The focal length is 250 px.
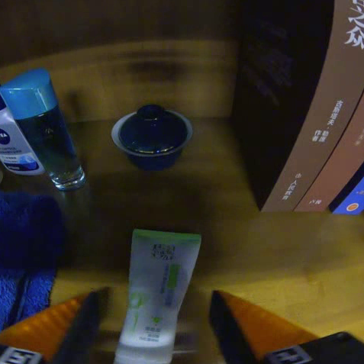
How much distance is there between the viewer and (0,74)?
0.744 feet

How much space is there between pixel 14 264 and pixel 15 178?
6.53 inches

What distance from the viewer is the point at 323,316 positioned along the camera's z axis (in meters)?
0.15

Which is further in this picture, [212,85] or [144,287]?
[212,85]

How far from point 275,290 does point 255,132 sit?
16.6 centimetres

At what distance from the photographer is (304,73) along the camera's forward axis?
12.6 centimetres

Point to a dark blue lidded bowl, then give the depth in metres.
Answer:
(153, 135), 0.217 metres

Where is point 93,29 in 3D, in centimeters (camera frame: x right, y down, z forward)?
(-8.7, -18.9, 20.6)

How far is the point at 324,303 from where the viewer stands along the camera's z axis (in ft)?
0.53

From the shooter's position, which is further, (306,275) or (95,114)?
(95,114)

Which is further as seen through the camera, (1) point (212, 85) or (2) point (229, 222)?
(1) point (212, 85)

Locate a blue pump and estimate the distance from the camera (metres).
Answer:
(5, 131), 0.191 metres

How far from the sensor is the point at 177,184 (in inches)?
9.76

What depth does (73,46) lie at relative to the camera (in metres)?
0.22

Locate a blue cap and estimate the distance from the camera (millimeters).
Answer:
(30,94), 141 millimeters

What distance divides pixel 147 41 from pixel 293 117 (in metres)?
0.18

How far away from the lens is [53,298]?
161 millimetres

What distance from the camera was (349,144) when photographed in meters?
0.15

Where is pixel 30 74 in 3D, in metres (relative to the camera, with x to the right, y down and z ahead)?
(-0.105, -0.092, 0.141)

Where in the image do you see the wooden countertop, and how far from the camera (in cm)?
[310,272], 18.3 cm

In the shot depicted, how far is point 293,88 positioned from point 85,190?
0.21m
